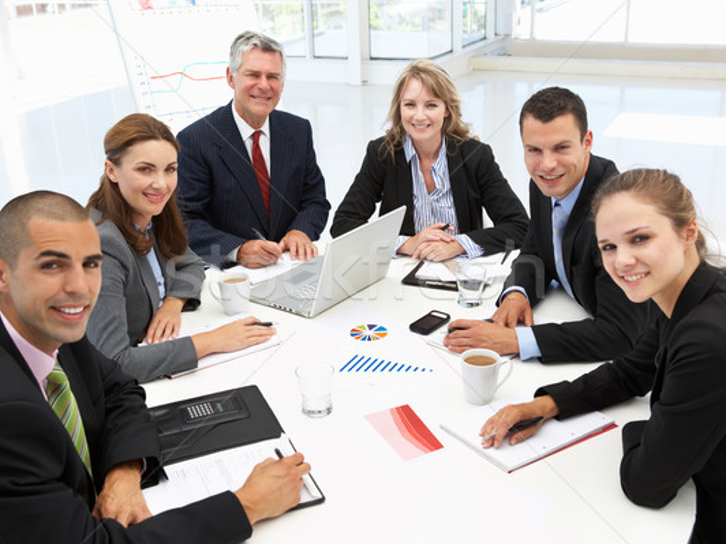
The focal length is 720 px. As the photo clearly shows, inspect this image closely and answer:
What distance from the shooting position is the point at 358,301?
2.44 meters

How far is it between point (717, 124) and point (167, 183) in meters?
6.93

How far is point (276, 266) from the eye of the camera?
109 inches

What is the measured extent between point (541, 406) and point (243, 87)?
2102 mm

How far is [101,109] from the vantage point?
898 cm

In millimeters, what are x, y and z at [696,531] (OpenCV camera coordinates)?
(702, 546, 1520)

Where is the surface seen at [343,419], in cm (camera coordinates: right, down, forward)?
(-5, 36, 175)

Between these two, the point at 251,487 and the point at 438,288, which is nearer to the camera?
the point at 251,487

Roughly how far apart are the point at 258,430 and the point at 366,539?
0.44 meters

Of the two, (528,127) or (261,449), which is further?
(528,127)

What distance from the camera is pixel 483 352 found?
182 cm

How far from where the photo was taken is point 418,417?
5.74 feet

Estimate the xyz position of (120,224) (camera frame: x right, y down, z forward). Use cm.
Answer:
(-74, -15, 218)

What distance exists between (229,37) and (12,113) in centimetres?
572

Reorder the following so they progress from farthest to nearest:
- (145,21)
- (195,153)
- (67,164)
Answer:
(67,164)
(145,21)
(195,153)

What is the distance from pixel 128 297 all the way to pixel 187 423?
1.99 feet

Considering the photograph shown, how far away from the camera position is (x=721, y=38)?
35.1 ft

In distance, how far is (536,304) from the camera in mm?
2409

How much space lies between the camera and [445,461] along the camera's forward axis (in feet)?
5.20

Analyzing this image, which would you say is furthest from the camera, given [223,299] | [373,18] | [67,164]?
[373,18]

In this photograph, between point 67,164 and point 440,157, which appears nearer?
point 440,157

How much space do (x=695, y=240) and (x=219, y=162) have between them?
86.5 inches

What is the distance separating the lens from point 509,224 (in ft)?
9.81
